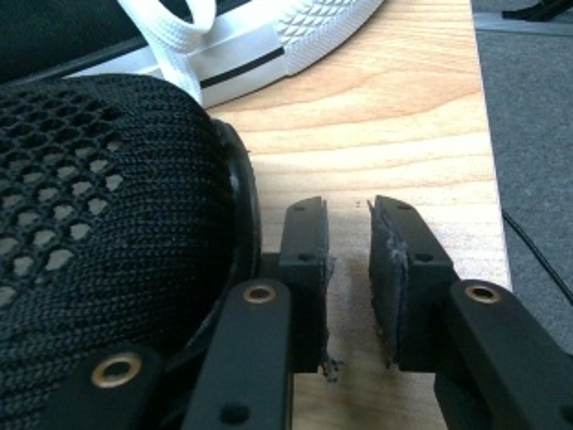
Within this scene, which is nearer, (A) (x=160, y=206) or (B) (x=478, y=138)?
(A) (x=160, y=206)

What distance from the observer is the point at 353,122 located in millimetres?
139

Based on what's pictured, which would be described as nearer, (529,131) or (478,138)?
(478,138)

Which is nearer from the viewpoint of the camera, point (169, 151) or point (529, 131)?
point (169, 151)

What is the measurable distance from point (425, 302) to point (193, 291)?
0.140ft

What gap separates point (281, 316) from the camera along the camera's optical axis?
6.4cm

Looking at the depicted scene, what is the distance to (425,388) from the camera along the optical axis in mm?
94

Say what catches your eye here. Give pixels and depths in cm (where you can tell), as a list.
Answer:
- wooden table (415, 133): 13.5 cm
- sneaker (305, 22): 13.9 cm
- black mesh shoe (57, 223)
- thin black cable (564, 291)
- white lace (180, 22)

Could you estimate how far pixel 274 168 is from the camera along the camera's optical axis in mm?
132

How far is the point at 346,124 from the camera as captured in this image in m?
0.139

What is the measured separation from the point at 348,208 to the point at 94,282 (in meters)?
0.075

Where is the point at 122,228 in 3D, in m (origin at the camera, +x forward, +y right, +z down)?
(0.072, -0.029, 0.002)

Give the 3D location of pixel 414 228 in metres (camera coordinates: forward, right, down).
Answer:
(0.082, 0.027, 0.003)

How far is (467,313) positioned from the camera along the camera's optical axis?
0.208 ft

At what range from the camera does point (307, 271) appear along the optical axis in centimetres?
7.3

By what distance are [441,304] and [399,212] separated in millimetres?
24

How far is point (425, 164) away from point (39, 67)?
118mm

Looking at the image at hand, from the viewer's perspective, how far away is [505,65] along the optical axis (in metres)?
1.018
